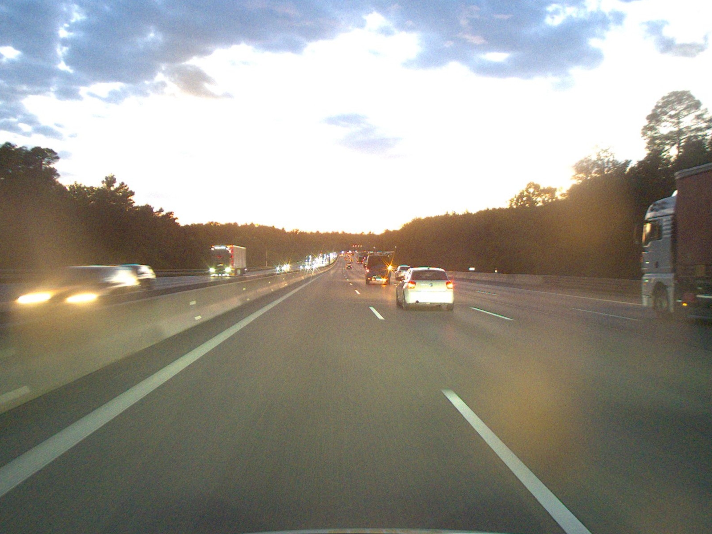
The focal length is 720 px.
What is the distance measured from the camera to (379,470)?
17.8 ft

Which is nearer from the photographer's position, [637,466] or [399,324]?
[637,466]

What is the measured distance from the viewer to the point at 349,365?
10944 mm

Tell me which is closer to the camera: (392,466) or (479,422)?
(392,466)

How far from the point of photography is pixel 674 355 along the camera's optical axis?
1234cm

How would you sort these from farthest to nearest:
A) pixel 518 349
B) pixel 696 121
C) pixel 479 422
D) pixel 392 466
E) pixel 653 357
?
pixel 696 121 > pixel 518 349 > pixel 653 357 > pixel 479 422 > pixel 392 466

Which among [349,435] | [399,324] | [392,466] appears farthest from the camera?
[399,324]

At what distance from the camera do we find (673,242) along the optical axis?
67.3ft

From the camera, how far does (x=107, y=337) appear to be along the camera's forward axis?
10966 millimetres

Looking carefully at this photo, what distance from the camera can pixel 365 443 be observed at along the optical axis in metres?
6.16

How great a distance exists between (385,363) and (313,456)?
5394 mm

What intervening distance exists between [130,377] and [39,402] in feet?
6.01

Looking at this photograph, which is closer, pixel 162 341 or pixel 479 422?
pixel 479 422

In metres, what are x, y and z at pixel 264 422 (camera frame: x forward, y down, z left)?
(6.96, 1.44, 0.89)

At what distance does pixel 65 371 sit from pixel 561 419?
19.4ft

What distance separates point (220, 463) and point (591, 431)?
11.4 ft

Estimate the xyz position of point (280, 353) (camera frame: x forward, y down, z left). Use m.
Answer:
(12.19, 1.40, 1.28)

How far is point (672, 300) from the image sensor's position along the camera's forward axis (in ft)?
68.4

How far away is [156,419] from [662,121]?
8113cm

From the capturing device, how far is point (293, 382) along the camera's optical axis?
30.8 feet

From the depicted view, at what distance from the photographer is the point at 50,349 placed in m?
8.83

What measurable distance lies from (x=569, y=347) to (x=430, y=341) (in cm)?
269

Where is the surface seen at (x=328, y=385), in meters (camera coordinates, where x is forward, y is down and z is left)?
(9.13, 1.44, 0.36)
